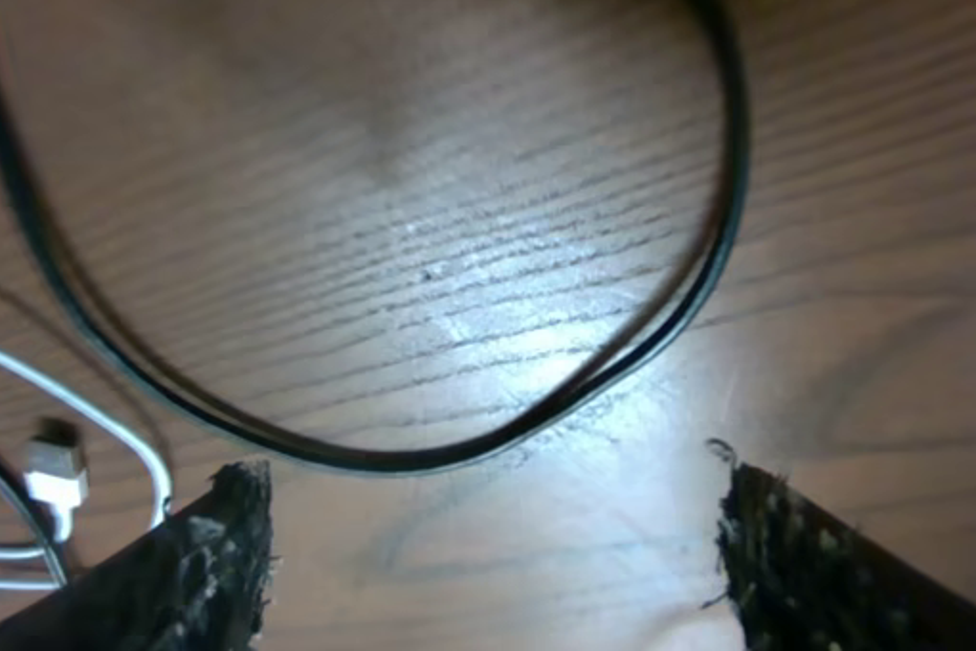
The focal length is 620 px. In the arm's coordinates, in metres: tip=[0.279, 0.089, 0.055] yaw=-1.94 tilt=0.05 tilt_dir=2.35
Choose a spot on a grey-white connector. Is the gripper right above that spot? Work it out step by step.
Grey-white connector: at (56, 477)
Where the gripper would land: (489, 314)
Offset right in the image ≈ -0.130 m
Offset up in the image ≈ -0.058 m
Image right, in the arm's axes = (cos(yaw), sin(yaw)) = (cos(-1.94), sin(-1.94)) = (-0.361, -0.933)
Image up, in the arm's axes = (-sin(yaw), cos(yaw)) = (0.933, -0.361)
Move = offset right · image right + offset up · image up = -0.130 · (-0.361, -0.933) + (-0.058) · (0.933, -0.361) = (-0.007, 0.142) m
Goal = tip + move = (0.279, 0.089) + (-0.007, 0.142) = (0.272, 0.231) m
Distance to move = √((-0.007)² + 0.142²) = 0.142 m
Lined up (within 0.02 m)? 0.142 ≥ 0.02, so no
